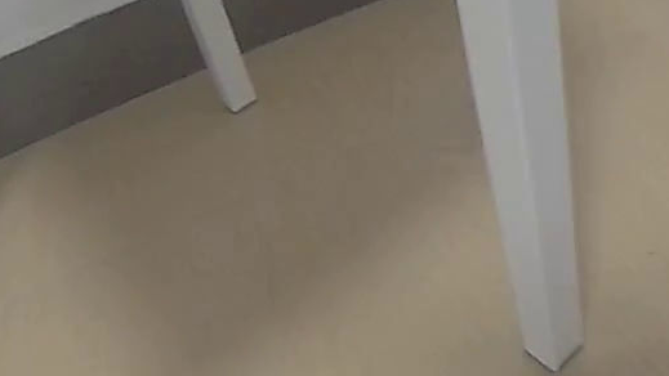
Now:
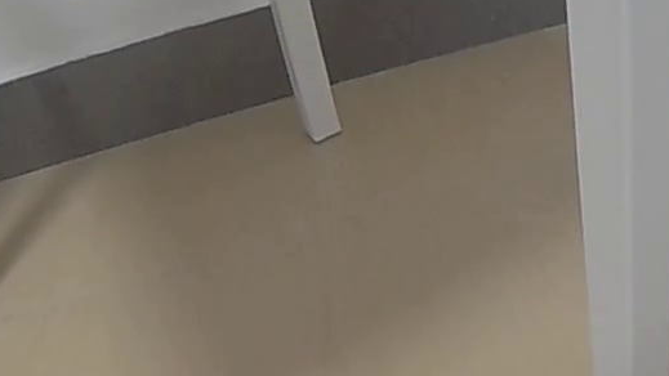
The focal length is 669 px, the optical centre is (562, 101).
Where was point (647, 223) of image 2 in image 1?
[541, 163]
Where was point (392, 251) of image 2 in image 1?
[320, 207]
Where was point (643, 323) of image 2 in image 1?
[548, 245]
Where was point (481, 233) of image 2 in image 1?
[400, 181]
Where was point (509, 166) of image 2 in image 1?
[418, 115]
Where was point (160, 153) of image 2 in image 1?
[84, 142]
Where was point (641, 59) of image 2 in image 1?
[520, 35]
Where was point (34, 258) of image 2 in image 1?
out of view
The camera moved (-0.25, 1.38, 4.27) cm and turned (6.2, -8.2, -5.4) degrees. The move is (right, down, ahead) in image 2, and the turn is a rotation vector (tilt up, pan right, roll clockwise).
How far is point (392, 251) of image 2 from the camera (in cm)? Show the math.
Same point in image 1: (320, 207)
Lens distortion: too large to triangulate
Depth by eye ≈ 44.3 cm
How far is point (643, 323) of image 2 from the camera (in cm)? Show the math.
Same point in image 1: (548, 245)
Lens distortion: too large to triangulate
Depth by eye ≈ 24.8 cm
